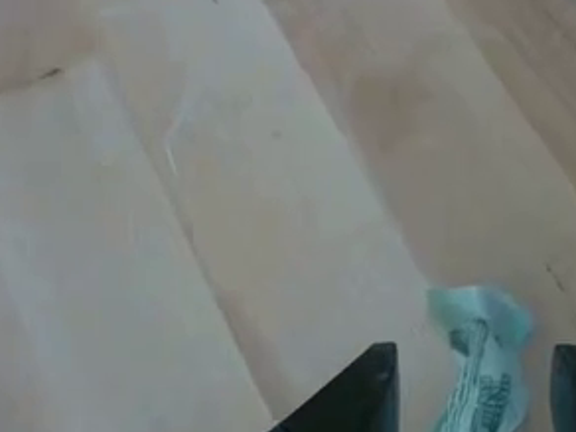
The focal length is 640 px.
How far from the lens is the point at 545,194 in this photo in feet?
0.49

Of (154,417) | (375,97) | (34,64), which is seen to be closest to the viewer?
(154,417)

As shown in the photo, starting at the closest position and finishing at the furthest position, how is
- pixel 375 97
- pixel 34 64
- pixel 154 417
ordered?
pixel 154 417 → pixel 375 97 → pixel 34 64

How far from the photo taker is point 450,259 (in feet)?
0.49

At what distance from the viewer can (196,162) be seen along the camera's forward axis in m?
0.17

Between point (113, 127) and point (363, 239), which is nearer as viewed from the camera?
point (363, 239)

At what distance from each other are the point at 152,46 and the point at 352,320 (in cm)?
9.4

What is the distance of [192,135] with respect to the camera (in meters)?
0.17

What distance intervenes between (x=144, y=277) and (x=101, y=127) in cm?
4.4

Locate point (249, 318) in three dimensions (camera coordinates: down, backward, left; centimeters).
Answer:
(2.4, -15.3, 0.8)

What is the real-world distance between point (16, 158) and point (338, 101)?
0.08 meters

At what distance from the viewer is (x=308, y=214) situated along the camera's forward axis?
0.526 ft

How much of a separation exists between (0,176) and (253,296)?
74 millimetres

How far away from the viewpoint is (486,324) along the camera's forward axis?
133 mm

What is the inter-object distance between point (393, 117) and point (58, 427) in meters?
0.11

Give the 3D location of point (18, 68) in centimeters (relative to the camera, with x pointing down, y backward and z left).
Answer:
(-3.9, -19.2, 7.0)

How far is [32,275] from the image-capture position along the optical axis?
0.550ft

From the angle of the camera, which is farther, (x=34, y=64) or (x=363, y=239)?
(x=34, y=64)

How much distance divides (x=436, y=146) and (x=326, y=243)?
0.123ft

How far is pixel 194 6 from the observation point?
0.19 metres

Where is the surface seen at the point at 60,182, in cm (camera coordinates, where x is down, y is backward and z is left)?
(-0.8, -17.6, 5.6)

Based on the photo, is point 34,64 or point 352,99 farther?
point 34,64

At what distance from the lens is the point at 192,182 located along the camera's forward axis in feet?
0.56
